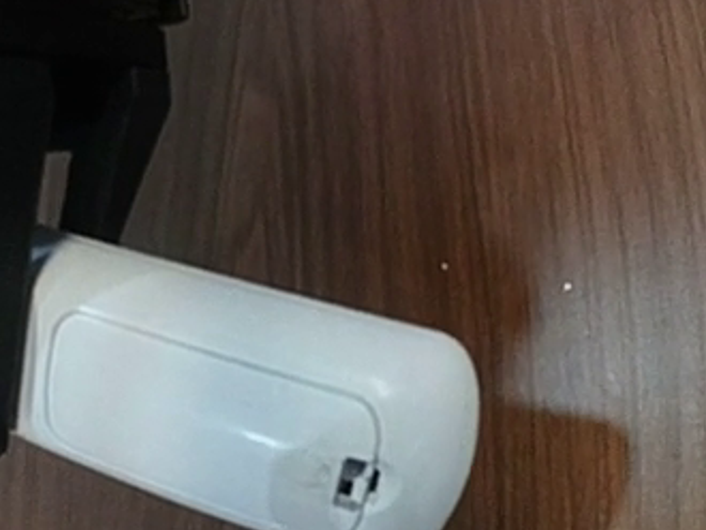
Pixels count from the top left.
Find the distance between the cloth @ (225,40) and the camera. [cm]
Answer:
I'd need a view that shows the cloth, and this one doesn't.
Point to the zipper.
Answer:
I can't spot any zipper.
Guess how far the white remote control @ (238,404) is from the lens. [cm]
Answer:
Roughly 11.7 centimetres from the viewpoint.
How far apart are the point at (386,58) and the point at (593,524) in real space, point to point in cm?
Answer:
About 18.3 centimetres, straight-line.
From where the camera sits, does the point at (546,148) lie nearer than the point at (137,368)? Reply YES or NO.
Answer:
NO
